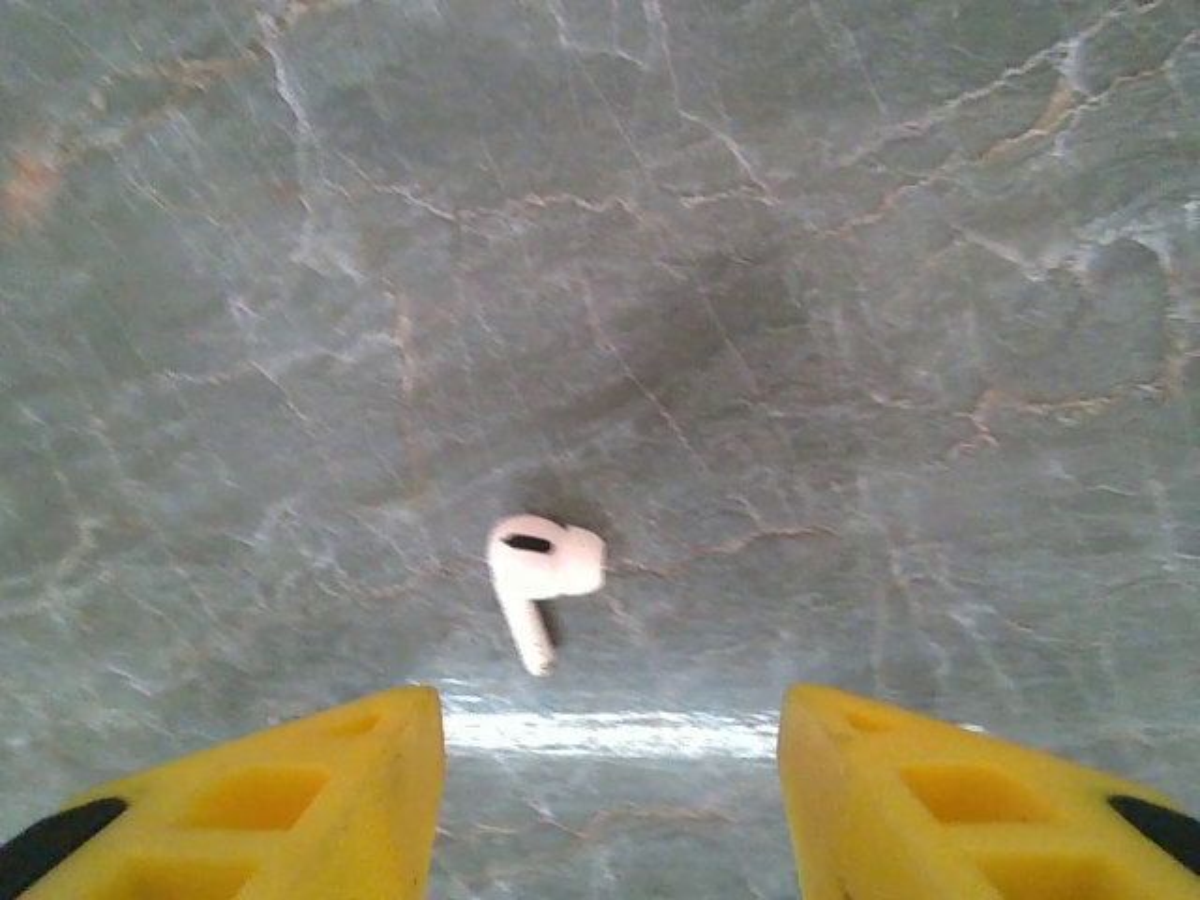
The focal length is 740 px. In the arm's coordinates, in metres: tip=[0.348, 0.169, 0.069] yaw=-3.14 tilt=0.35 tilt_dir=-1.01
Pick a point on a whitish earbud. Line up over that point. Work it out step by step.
Whitish earbud: pixel (540, 569)
Spot straight below the gripper: (659, 582)
Gap right in the image ~ -0.020 m
Gap up in the image ~ 0.006 m
Image right, in the arm's axes = (cos(yaw), sin(yaw)) = (cos(-3.14), sin(-3.14)) = (-1.000, -0.002)
Image up, in the arm's axes = (-sin(yaw), cos(yaw)) = (0.002, -1.000)
Move = gap right * image right + gap up * image up = -0.020 * (-1.000, -0.002) + 0.006 * (0.002, -1.000) = (0.020, -0.006) m
New position = tip + move = (0.348, 0.169) + (0.020, -0.006) = (0.368, 0.163) m
Length of the move = sqrt(0.020**2 + (-0.006)**2) = 0.021 m
Lined up already (within 0.02 m)? 0.021 >= 0.02, so no
